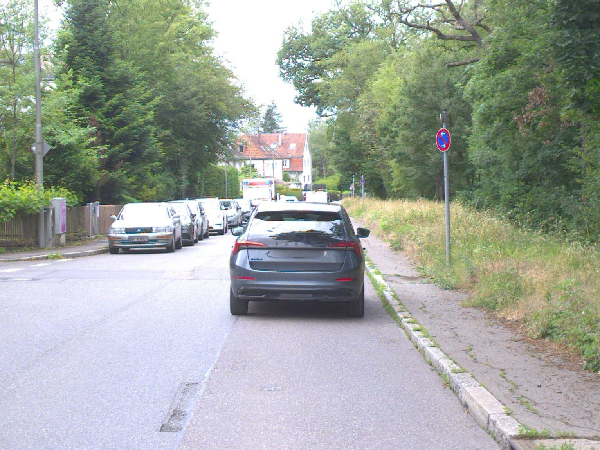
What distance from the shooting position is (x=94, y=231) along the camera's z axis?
42.8 m

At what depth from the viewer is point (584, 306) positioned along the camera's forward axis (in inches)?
512

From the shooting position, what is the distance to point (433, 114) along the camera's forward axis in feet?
205

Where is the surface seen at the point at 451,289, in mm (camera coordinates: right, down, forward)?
(2407, 1017, 21302)

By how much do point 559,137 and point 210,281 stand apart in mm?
23410

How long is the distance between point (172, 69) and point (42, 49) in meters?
25.4

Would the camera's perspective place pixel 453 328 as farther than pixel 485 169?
No

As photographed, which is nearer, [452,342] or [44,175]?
[452,342]

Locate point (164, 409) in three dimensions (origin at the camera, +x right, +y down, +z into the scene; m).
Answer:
(-1.00, 1.35, 9.90)

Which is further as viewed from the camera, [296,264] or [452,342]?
[296,264]

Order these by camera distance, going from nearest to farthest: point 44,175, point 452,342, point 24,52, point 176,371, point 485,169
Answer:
point 176,371 < point 452,342 < point 24,52 < point 44,175 < point 485,169

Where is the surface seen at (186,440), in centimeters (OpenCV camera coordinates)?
(-71, 135, 845)

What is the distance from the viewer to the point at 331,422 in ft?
30.2

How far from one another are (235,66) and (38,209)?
38.2 meters

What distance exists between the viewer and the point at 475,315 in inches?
671

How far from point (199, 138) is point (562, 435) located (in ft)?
214

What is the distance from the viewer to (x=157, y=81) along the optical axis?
210ft

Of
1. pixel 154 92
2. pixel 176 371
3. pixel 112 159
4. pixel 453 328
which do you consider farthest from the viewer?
pixel 154 92

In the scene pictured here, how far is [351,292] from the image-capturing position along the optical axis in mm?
16038

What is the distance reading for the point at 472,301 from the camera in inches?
753

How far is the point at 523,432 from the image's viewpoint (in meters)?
8.39

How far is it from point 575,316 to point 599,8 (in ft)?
25.6

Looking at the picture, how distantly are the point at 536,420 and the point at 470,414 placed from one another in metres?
0.96
